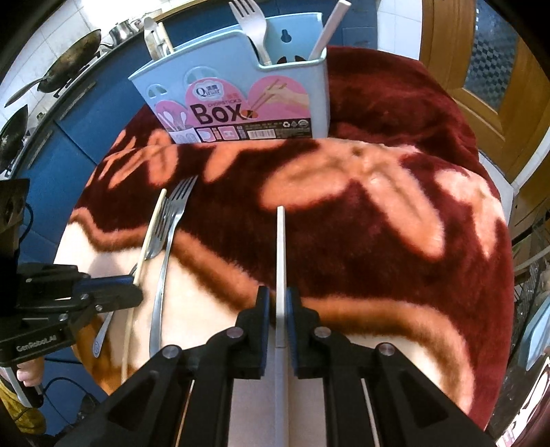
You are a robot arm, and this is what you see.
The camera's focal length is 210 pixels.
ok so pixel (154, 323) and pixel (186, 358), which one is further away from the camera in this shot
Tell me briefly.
Of pixel (154, 323) and pixel (186, 358), the one farther from the camera is pixel (154, 323).
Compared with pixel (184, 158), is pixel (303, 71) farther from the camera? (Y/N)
N
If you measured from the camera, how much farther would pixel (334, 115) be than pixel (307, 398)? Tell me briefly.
The additional distance from the camera to pixel (334, 115), beyond pixel (307, 398), is 10.1 centimetres.
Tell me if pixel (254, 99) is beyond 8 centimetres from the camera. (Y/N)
Y
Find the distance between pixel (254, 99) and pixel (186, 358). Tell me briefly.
A straight line from pixel (254, 99) to pixel (186, 358) would be 18.0 centimetres long.
